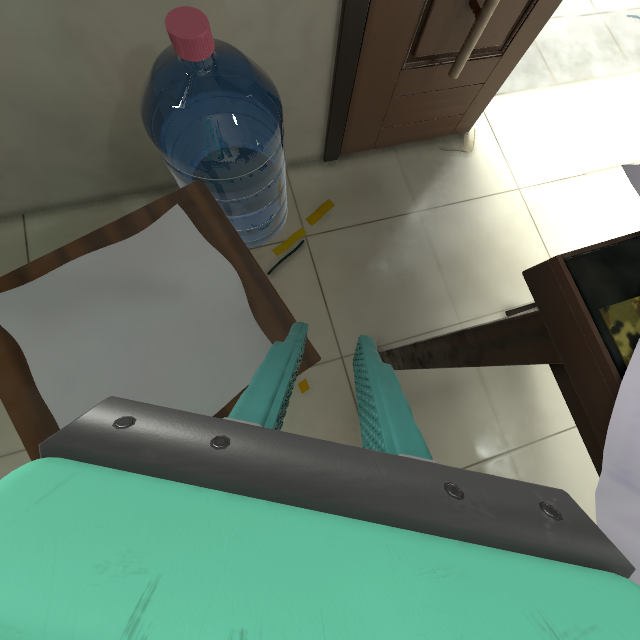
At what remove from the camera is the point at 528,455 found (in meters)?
0.809

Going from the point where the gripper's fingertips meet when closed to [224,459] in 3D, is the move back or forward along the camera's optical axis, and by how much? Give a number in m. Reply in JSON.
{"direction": "back", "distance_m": 0.145}

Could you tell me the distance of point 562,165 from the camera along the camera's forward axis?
1029mm

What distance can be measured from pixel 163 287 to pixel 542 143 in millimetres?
1396

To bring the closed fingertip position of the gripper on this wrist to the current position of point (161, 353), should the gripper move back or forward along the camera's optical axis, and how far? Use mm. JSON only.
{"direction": "forward", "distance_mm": 186}

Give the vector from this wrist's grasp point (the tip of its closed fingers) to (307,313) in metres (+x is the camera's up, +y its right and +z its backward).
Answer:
(0.038, -0.046, -0.626)

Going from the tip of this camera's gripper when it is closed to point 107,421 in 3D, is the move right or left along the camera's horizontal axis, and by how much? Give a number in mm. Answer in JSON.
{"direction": "left", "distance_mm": 60}

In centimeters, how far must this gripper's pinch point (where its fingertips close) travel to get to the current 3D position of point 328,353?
61.4

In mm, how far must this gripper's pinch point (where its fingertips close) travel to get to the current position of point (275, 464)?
145

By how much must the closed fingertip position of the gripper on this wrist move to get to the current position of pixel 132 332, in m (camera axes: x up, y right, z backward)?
(0.000, -0.279, -0.188)

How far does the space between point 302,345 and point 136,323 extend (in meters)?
0.341

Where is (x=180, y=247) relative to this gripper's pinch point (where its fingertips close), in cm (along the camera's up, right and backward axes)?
(13.1, -22.5, -21.9)

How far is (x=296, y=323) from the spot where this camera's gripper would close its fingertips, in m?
0.031

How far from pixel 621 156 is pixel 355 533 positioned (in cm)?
168.1

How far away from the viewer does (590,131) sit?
1.073 metres

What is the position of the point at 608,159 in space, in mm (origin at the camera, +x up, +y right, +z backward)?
(617, 1110, -1054)

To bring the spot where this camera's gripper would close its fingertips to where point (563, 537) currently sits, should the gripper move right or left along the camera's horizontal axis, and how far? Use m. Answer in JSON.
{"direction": "right", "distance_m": 0.046}

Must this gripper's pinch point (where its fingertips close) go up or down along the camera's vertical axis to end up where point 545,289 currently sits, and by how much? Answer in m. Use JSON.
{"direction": "up", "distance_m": 0.039}

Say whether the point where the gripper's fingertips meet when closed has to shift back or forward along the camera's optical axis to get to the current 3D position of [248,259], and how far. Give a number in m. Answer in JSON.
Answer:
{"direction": "forward", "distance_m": 0.225}

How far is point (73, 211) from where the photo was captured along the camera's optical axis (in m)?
0.832
